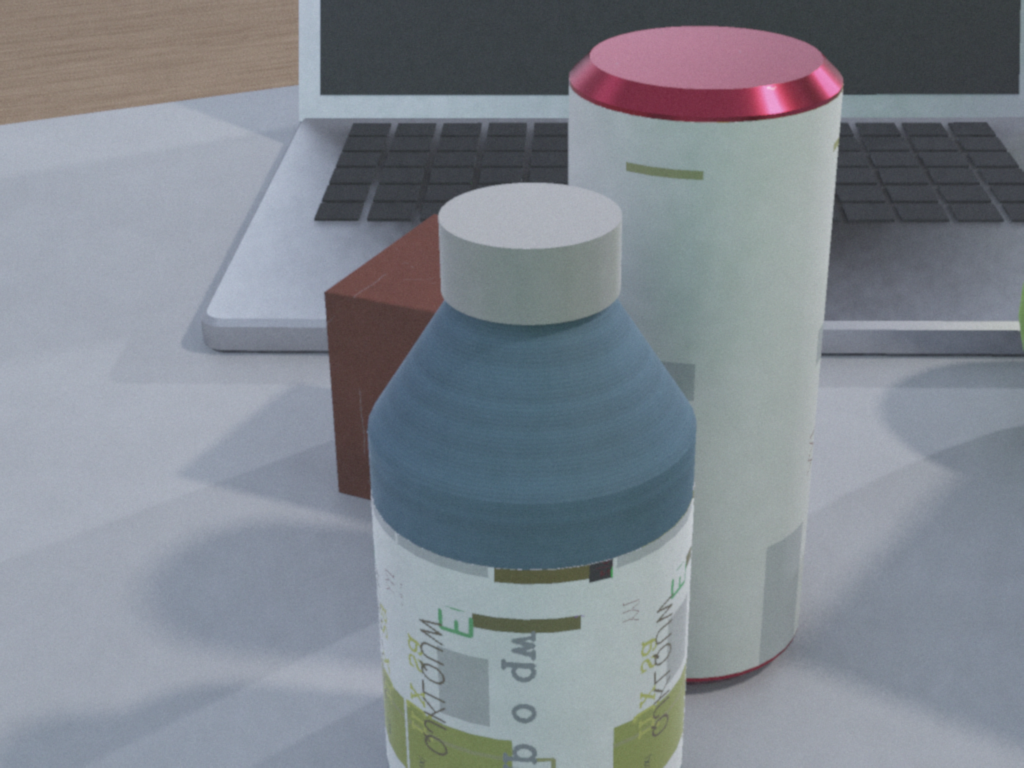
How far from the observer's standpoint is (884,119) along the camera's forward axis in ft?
2.187

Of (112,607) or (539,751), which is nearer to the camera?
(539,751)

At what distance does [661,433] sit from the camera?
0.263m

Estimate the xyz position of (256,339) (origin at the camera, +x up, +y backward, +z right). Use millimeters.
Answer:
(14, -497, -80)

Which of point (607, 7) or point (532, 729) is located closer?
point (532, 729)

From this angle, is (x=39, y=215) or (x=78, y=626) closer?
(x=78, y=626)

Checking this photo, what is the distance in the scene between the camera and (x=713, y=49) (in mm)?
313

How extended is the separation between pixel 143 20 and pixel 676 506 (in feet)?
12.777

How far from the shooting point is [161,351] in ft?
1.653

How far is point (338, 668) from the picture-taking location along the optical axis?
14.04 inches

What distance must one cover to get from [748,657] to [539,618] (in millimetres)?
97

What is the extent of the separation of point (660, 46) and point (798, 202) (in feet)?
0.143

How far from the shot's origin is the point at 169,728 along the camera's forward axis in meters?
0.339

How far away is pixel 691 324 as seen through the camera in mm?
306

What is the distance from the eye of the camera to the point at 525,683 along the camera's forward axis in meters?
0.268

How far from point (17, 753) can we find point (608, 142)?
175 mm

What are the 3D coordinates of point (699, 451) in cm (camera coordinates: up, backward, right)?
(-1.3, -31.8, 3.7)
